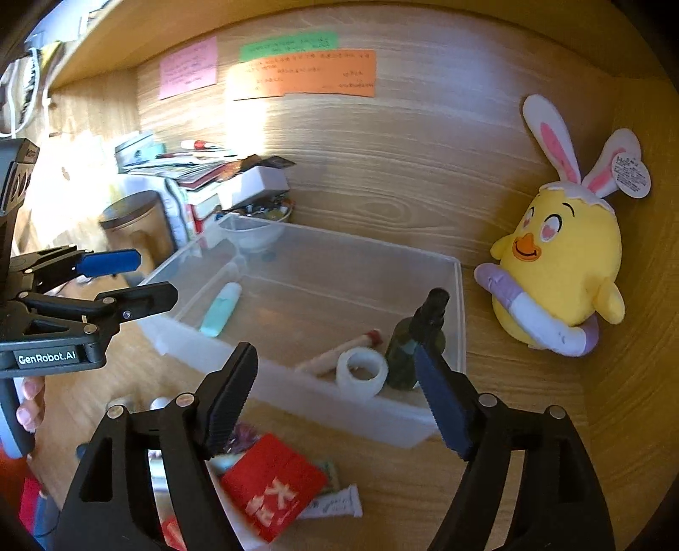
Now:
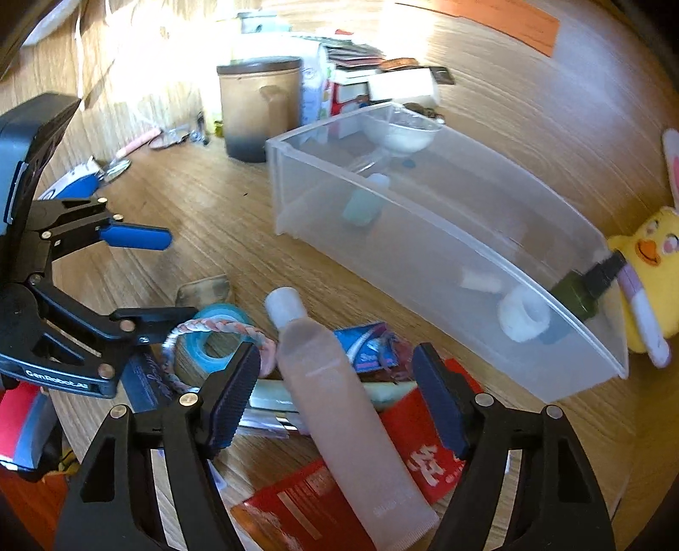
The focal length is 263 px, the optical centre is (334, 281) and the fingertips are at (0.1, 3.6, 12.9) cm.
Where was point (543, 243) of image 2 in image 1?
[397, 291]
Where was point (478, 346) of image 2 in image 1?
[320, 417]
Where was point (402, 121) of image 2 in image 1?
[246, 225]
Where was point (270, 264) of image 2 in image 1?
[158, 380]
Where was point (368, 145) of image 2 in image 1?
[232, 250]
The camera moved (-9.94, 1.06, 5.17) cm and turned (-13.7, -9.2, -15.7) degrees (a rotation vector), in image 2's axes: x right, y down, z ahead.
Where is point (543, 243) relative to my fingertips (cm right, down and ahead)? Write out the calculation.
In image 1: (397, 291)
Lens distortion: too large to triangulate
Depth by eye ≈ 20.0 cm
Right of the camera ≈ 21.0 cm
Down from the camera ≈ -3.9 cm
Offset = (right, down, depth) − fingertips = (21.0, -3.9, 20.0) − (0.1, 3.6, 12.9) = (20.9, -7.5, 7.1) cm
Would the fingertips close on that exact spot? no
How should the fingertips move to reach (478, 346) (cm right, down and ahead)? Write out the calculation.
In image 1: (320, 417)
Lens distortion: too large to triangulate
Depth by eye ≈ 14.6 cm
Right of the camera ≈ 9.2 cm
Down from the camera ≈ 4.1 cm
Offset = (right, down, depth) − fingertips = (9.2, 4.1, 14.6) − (0.1, 3.6, 12.9) = (9.1, 0.5, 1.7) cm
Would the fingertips close on that exact spot? no
